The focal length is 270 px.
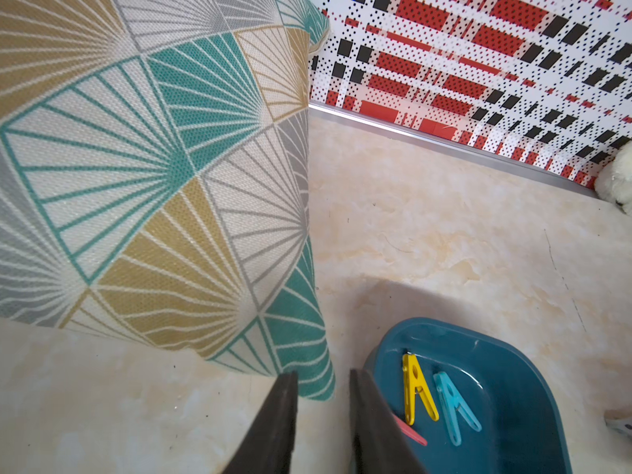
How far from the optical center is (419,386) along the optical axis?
26.7 cm

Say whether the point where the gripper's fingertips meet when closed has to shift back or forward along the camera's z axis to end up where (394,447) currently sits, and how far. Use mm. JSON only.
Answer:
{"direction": "back", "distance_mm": 35}

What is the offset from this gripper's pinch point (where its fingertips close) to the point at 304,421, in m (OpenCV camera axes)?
(-0.012, 0.103, 0.143)

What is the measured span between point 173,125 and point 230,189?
43 millimetres

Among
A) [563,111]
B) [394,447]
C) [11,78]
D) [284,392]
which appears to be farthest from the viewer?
[563,111]

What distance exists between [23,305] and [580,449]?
0.48 m

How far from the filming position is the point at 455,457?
24.7 cm

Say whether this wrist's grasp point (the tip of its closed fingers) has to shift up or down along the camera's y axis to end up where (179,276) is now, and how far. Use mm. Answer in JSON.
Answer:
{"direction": "up", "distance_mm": 31}

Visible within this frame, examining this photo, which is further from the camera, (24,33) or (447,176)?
(447,176)

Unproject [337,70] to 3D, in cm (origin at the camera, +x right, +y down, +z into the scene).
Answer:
(3.5, -25.2, 42.8)

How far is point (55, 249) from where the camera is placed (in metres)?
0.12

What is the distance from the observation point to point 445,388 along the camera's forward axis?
27.0 cm

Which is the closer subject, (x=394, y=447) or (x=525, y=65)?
(x=394, y=447)

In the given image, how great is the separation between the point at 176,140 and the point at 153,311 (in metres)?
0.09

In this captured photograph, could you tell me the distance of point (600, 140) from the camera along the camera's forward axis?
0.47 meters

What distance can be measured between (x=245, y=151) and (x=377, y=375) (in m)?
0.18

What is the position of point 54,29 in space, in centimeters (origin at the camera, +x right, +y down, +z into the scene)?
(-13.6, -10.1, 14.0)

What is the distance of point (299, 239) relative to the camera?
17.4 centimetres

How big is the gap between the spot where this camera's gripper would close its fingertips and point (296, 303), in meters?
0.06

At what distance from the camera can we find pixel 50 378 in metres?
0.21

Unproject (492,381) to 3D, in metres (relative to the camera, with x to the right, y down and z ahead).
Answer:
(0.177, 0.136, 0.265)

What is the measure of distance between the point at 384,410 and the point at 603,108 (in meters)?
0.62

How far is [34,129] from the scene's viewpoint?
0.12 m

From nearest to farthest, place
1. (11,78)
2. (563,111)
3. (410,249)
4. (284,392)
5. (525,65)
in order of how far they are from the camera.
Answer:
(284,392), (11,78), (410,249), (525,65), (563,111)

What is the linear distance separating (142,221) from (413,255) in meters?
0.30

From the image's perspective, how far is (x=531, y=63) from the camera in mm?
383

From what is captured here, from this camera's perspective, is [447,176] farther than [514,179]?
No
